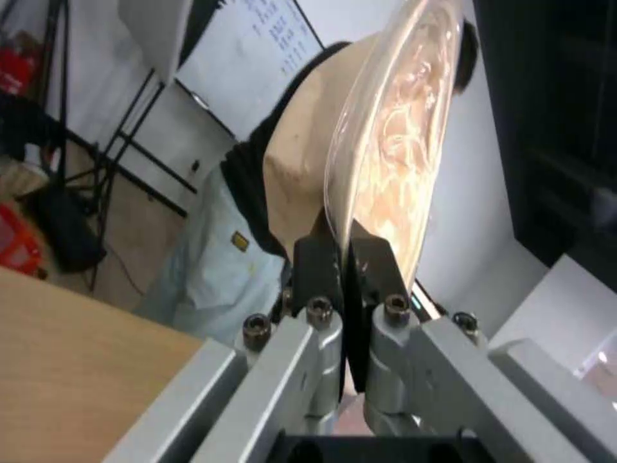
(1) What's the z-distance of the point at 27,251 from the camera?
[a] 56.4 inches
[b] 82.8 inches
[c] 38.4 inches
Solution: a
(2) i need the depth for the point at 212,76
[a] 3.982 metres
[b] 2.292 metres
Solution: b
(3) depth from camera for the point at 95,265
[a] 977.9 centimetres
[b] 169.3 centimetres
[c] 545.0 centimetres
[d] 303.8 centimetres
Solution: b
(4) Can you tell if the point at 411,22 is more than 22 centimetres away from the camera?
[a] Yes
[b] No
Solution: b
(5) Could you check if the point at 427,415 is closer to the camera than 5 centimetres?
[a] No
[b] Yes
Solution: a
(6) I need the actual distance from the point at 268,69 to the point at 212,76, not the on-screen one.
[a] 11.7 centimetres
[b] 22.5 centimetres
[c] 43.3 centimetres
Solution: c
